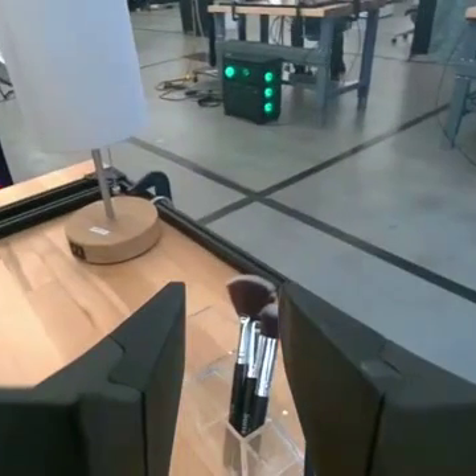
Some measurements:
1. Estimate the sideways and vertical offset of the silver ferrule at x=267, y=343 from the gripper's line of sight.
0.050 meters right and 0.142 meters down to line up with the silver ferrule at x=267, y=343.
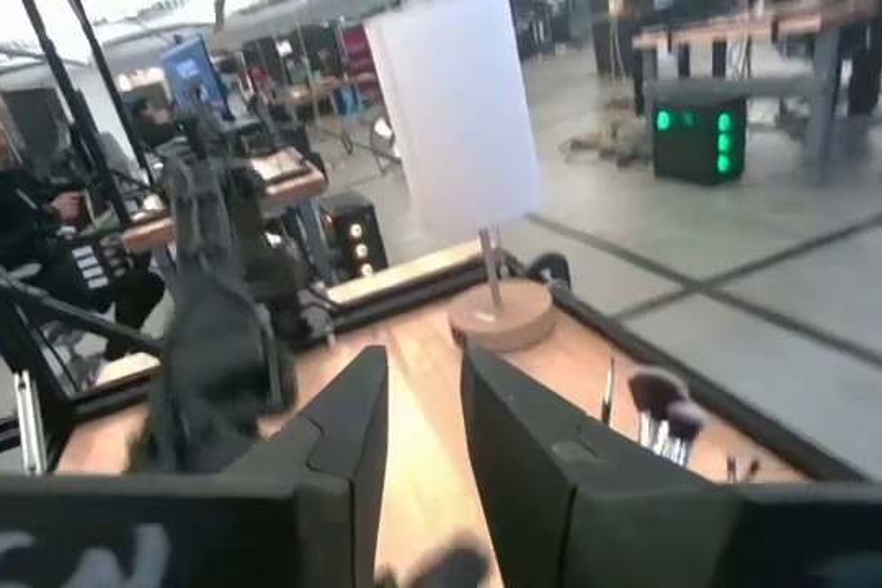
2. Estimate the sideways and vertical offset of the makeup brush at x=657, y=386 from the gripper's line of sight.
0.196 meters right and 0.140 meters down to line up with the makeup brush at x=657, y=386.
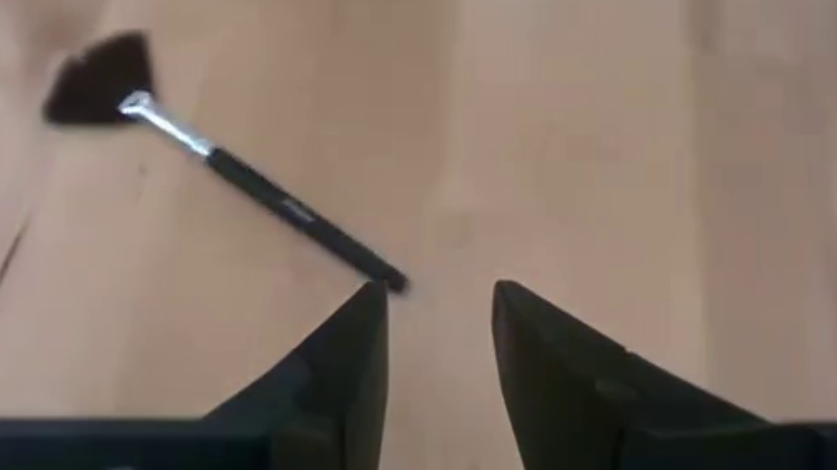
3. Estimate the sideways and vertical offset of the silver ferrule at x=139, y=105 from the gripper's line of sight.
0.089 meters left and 0.028 meters up to line up with the silver ferrule at x=139, y=105.
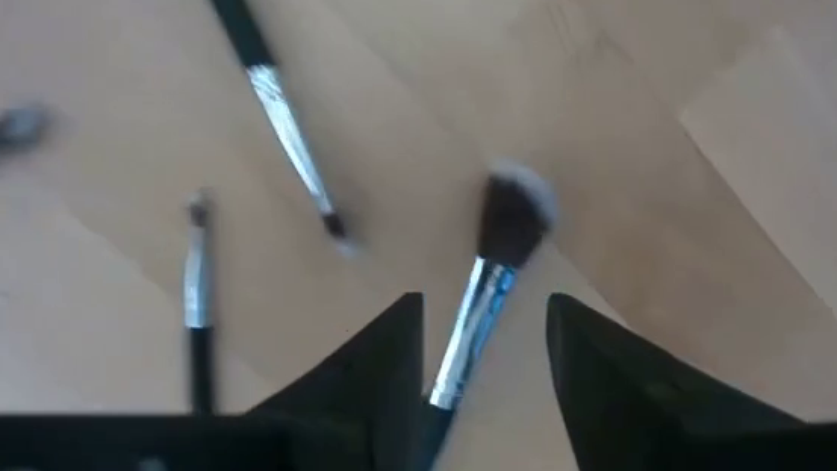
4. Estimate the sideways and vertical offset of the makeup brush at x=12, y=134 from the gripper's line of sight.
0.126 meters left and 0.036 meters up to line up with the makeup brush at x=12, y=134.
